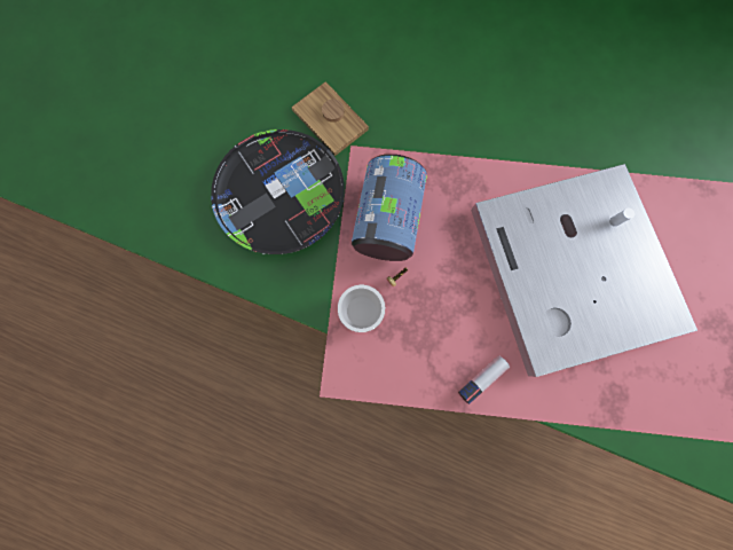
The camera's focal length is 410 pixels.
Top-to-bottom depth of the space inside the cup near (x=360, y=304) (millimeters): 29
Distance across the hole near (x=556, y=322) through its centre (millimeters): 34
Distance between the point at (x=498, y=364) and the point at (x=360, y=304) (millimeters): 176
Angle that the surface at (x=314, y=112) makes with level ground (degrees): 0
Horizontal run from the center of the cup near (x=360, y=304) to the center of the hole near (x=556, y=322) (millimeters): 228
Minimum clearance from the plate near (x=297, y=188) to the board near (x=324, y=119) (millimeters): 6
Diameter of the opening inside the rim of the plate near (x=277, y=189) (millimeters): 163
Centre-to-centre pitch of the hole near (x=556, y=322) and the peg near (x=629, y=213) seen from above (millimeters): 148
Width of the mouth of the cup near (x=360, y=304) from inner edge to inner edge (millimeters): 46
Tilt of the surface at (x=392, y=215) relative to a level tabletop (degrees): 7
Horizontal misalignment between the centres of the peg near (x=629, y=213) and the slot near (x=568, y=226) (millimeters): 58
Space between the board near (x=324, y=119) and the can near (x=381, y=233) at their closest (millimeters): 57
